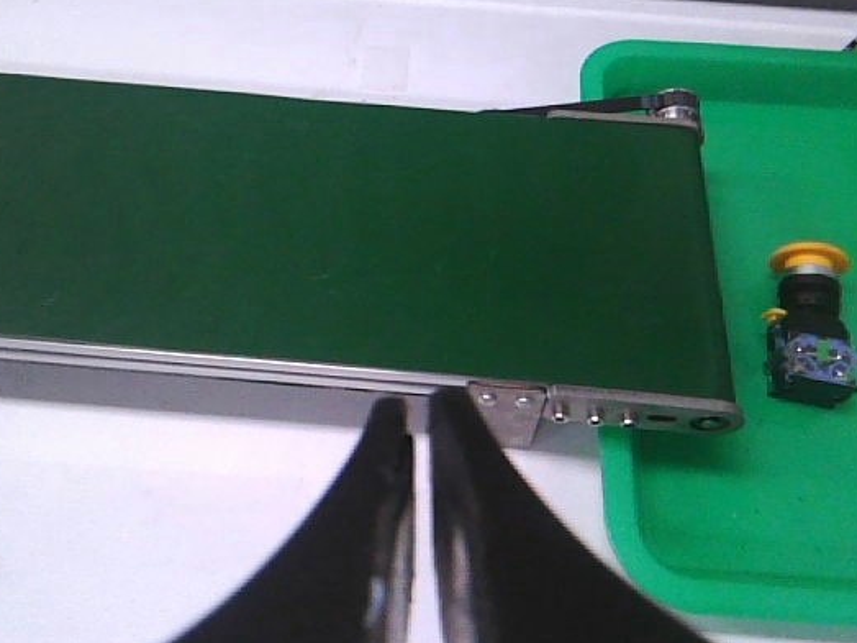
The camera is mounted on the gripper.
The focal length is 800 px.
Want to know: the green tray at x=802, y=517 or the small metal bracket at x=510, y=405, nearer the gripper tips? Answer: small metal bracket
